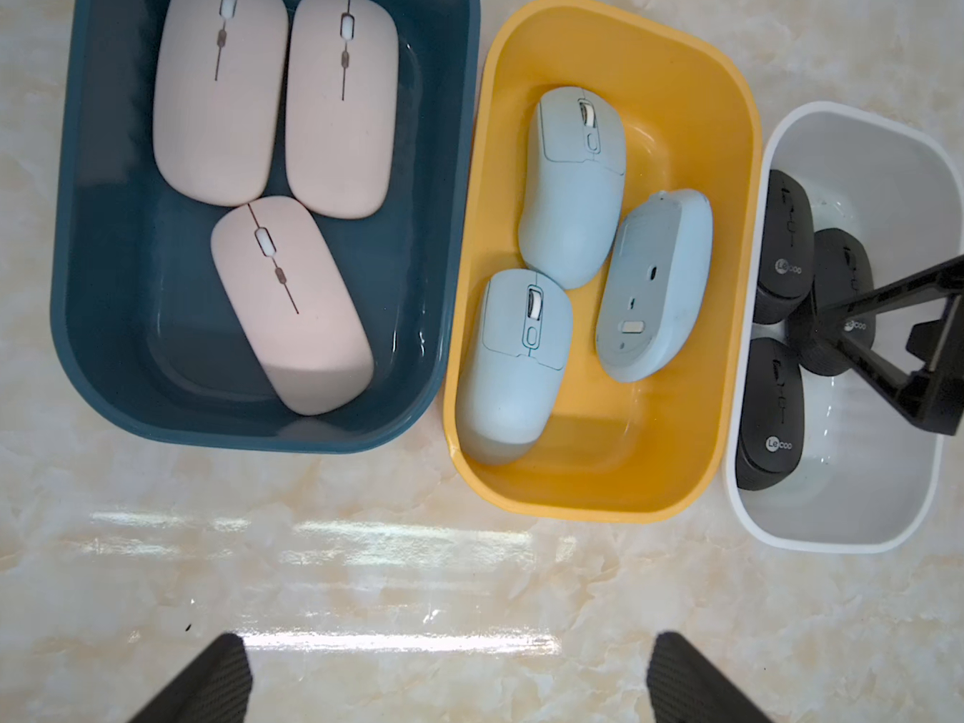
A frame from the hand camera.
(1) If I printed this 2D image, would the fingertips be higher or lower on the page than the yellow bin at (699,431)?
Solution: In the 2D image, the fingertips appear lower than the yellow bin at (699,431).
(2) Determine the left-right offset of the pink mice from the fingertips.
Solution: The lateral shift required before the jaws line up with the pink mice is 8.3cm left.
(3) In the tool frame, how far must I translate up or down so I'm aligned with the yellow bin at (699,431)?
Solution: The up/down move of the end effector in its own frame that lines it up with the yellow bin at (699,431) is 5.7cm down.
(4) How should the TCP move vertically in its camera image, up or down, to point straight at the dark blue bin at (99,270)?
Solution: To aim directly at the dark blue bin at (99,270), the end effector must shift, in its own camera frame, up.
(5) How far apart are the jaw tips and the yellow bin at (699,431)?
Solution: The yellow bin at (699,431) lies roughly 23.4cm from the fingertips.
